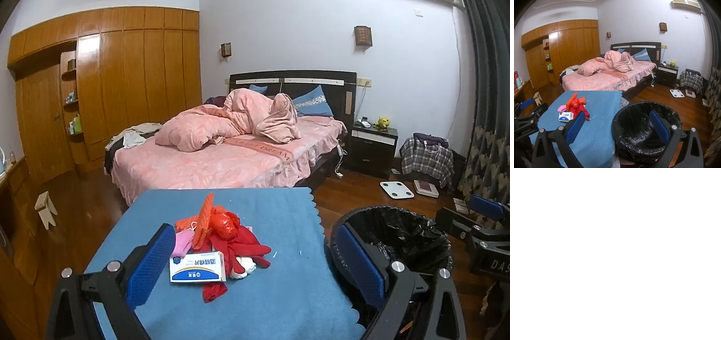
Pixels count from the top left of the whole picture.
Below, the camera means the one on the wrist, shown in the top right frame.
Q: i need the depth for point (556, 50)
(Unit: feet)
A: 6.8 ft
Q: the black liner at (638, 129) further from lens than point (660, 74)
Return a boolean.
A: false
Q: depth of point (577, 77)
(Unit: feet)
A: 4.1 ft
